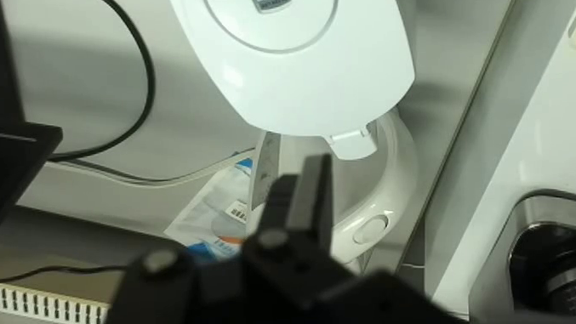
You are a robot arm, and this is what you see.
Which object, the coffeemaker located at <573, 212> or the point at <368, 20>, has more distance to the camera?
(a) the point at <368, 20>
(b) the coffeemaker located at <573, 212>
Answer:
b
From this vantage point, how far off is the point at <431, 20>?
(a) 66.3 centimeters
(b) 33.6 centimeters
Answer:
a
I need to know which of the point at <427, 245> and the point at <536, 91> is farther from the camera.
(a) the point at <536, 91>
(b) the point at <427, 245>
Answer:
b
Is the point at <263, 44> in front of the point at <25, 242>, as seen from the camera?
(a) No
(b) Yes
Answer:
b
From where this photo was taken, how far away is the point at <205, 224>?
(a) 180.9 centimeters
(b) 91.9 centimeters
Answer:
b
